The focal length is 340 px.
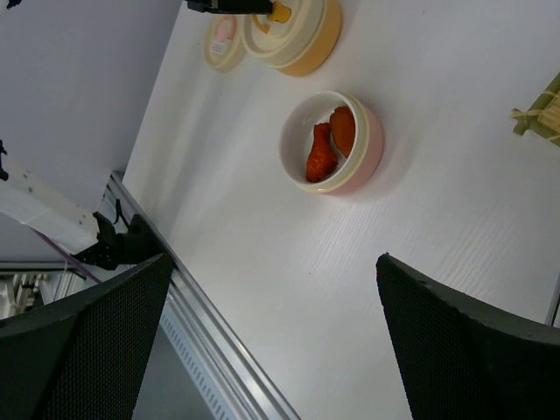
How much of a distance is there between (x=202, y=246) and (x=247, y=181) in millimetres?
148

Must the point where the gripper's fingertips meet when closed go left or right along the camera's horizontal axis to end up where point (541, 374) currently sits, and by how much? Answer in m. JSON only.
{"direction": "right", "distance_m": 0.048}

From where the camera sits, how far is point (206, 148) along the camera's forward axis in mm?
614

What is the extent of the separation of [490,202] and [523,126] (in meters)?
0.07

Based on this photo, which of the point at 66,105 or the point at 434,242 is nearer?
the point at 434,242

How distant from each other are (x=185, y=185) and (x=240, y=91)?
0.676 feet

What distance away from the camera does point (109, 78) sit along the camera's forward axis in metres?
0.78

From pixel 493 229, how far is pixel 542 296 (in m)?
0.06

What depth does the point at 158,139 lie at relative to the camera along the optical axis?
74.3cm

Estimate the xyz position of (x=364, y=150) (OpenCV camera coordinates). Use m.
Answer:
(0.087, -0.064, 0.352)

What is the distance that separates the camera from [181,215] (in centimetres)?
64.9

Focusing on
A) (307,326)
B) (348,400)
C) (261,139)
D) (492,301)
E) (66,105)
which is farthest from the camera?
(66,105)

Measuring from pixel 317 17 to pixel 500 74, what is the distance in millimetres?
209

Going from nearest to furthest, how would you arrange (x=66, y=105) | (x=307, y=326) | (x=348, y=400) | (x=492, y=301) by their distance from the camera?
(x=492, y=301) → (x=348, y=400) → (x=307, y=326) → (x=66, y=105)

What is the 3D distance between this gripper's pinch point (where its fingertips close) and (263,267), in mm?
343

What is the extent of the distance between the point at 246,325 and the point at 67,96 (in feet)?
2.12

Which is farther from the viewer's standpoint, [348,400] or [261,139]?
[261,139]

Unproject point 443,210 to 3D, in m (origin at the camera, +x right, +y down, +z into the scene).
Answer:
(0.158, -0.003, 0.331)

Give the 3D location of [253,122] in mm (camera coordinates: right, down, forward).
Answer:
(-41, -142, 535)

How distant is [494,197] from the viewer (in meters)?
0.30

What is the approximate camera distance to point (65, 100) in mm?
752

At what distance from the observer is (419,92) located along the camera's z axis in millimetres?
358

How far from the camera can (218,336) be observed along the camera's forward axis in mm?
538

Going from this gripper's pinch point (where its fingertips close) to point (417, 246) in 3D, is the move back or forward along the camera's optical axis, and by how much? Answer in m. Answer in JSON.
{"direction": "forward", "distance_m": 0.195}

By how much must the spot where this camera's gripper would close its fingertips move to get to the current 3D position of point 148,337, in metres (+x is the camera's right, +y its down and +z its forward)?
(-0.044, 0.025, -0.025)

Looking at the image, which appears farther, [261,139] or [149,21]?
[149,21]

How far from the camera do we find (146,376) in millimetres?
670
